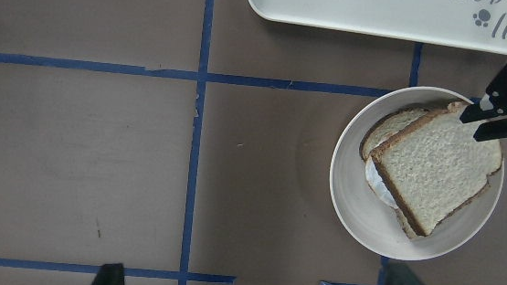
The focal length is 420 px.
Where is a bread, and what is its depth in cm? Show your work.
Location: (432, 166)
Endpoints: (410, 123), (467, 202)
Size in the image = √((467 - 410)² + (202 - 123)²) = 97 px
Physical size ≈ 11.0 cm
Distance = focal length × physical size / size in the image = 420 × 11.0 / 97 = 47.6 cm
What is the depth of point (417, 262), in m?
0.517
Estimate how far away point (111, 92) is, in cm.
47.7
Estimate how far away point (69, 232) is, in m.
0.497
